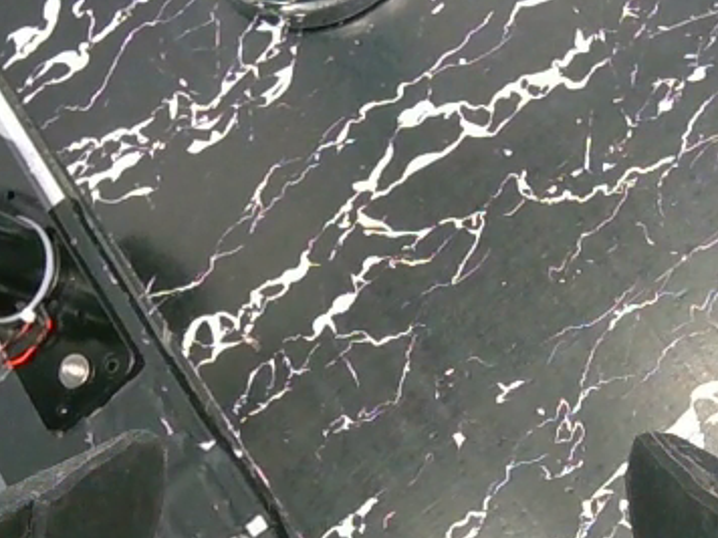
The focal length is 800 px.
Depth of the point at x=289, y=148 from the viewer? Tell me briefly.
The point at x=289, y=148 is at a depth of 46 centimetres.
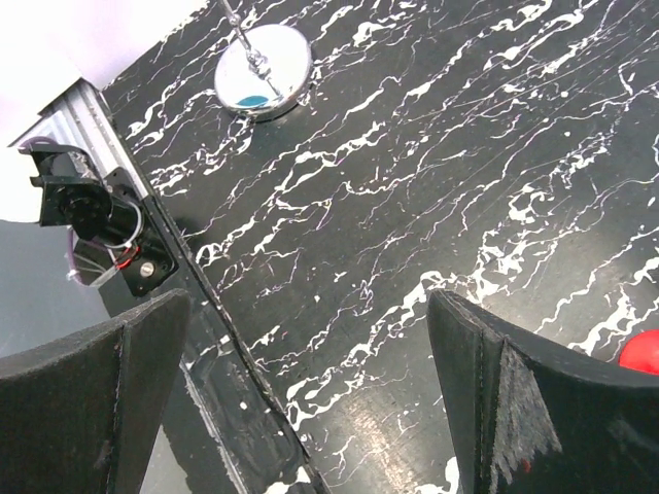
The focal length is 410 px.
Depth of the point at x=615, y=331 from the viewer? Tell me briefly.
The point at x=615, y=331 is at a depth of 36 centimetres.
